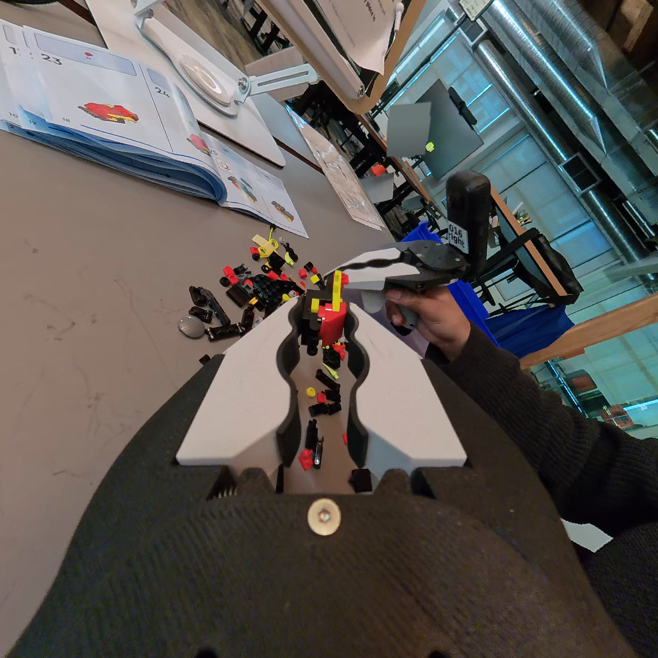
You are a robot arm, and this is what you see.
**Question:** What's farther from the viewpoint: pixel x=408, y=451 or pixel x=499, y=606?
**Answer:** pixel x=408, y=451

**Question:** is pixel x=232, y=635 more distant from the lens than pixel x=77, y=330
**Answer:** no

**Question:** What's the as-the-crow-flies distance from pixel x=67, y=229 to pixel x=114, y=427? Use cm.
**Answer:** about 11 centimeters

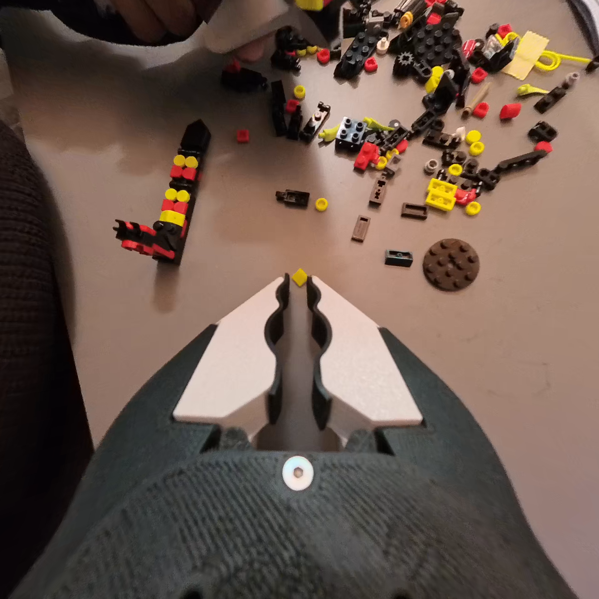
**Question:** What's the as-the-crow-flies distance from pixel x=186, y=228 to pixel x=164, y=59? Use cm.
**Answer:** about 14 centimeters

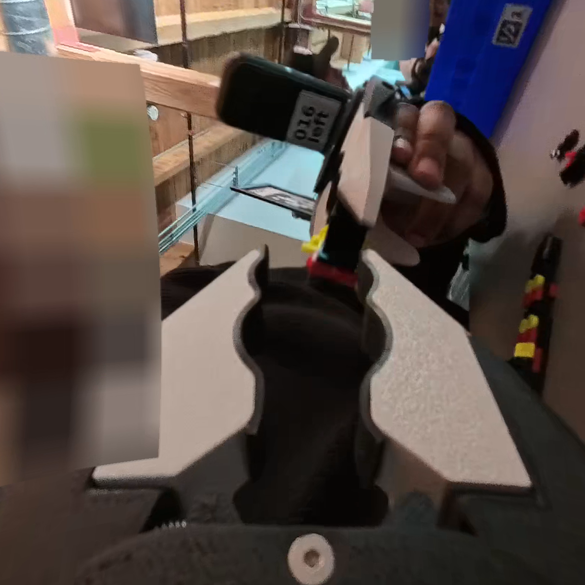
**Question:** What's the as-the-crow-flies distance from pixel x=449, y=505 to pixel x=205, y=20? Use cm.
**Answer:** about 475 centimeters

